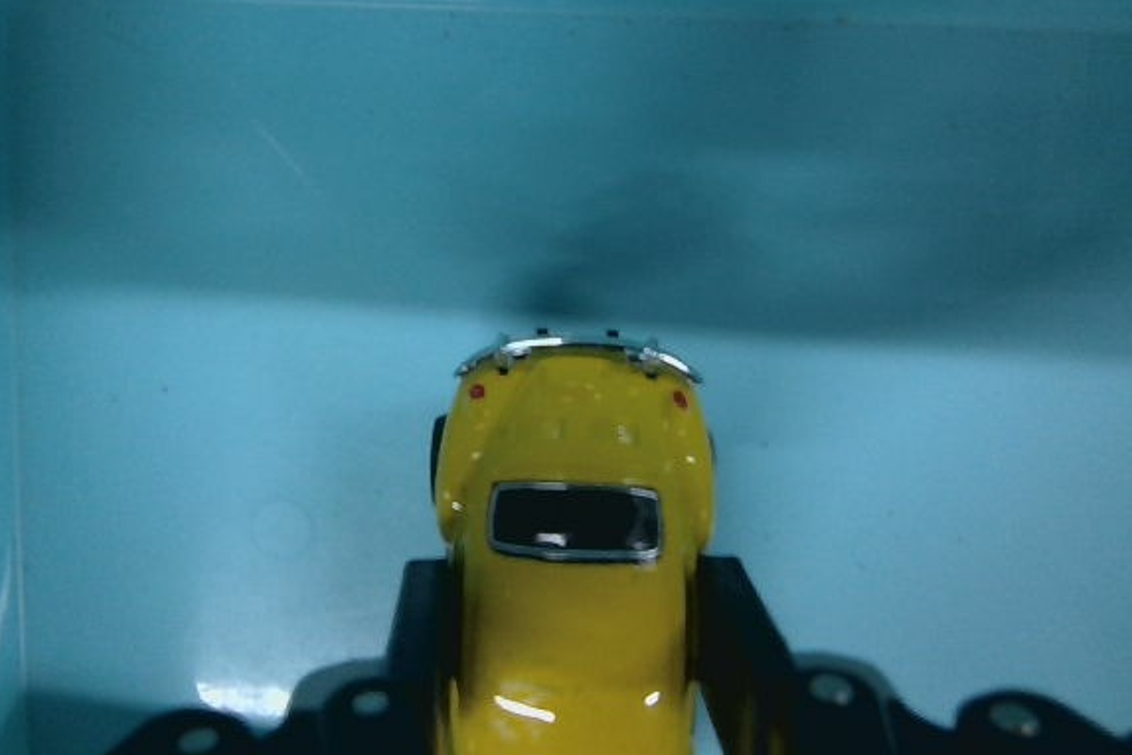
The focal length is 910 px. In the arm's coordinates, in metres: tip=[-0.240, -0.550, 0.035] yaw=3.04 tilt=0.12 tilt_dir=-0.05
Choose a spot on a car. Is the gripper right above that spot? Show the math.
Car: pixel (575, 538)
Where the gripper would land: (573, 618)
Gap right in the picture ≈ 0.002 m
Gap up in the picture ≈ 0.022 m
Picture right, in the arm's axes = (cos(yaw), sin(yaw)) = (cos(3.04), sin(3.04)) = (-0.995, 0.101)
Picture up, in the arm's axes = (-sin(yaw), cos(yaw)) = (-0.101, -0.995)
Move = gap right × picture right + gap up × picture up = 0.002 × (-0.995, 0.101) + 0.022 × (-0.101, -0.995) = (-0.004, -0.022) m
New position = tip + move = (-0.240, -0.550) + (-0.004, -0.022) = (-0.244, -0.572) m
Distance to move = √((-0.004)² + (-0.022)²) = 0.022 m
Lined up (within 0.02 m)? 0.022 ≥ 0.02, so no
